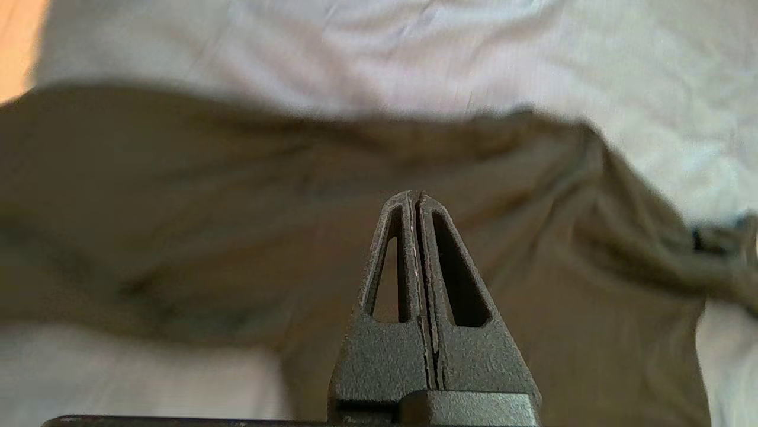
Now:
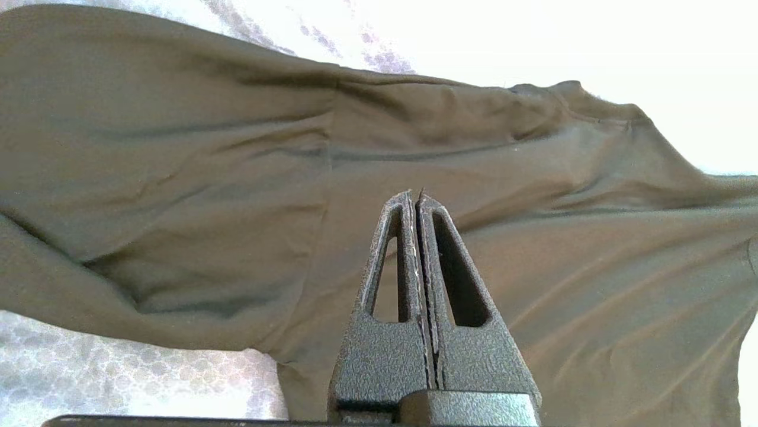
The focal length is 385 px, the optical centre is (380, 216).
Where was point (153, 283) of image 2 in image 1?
[173, 302]
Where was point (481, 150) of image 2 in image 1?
[447, 173]
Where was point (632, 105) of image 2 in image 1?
[581, 125]
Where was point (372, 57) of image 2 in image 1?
[346, 102]
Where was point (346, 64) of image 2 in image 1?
[323, 113]
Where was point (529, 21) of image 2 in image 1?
[486, 57]
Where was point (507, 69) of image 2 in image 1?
[468, 101]
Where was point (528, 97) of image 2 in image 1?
[486, 126]
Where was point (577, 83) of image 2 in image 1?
[529, 112]
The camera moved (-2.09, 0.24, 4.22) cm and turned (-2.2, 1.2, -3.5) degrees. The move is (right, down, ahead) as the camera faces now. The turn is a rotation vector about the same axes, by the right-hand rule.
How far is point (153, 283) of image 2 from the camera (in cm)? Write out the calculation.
Match in image 1: (173, 302)
Lens distortion: small
With the camera's turn undone = (173, 302) rotated by (2.2, -1.2, 3.5) degrees = (160, 274)
Parallax in y = 274 - 283 = -9 px, too small to triangulate
Estimated depth ≈ 18.9 cm
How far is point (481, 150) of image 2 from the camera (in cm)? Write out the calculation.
Match in image 1: (447, 173)
Lens distortion: small
With the camera's turn undone = (447, 173) rotated by (2.2, -1.2, 3.5) degrees = (442, 162)
Parallax in x = 442 - 481 = -39 px
Pixels from centre = 442 - 380 = 62 px
Depth = (focal length · move right - pixels from centre · move ahead) / parallax = (385 · (-2.09) - 62 · 4.22) / (-39) = (-804.65 - 261.64) / (-39) = -1066.29 / (-39) = 27.3 cm
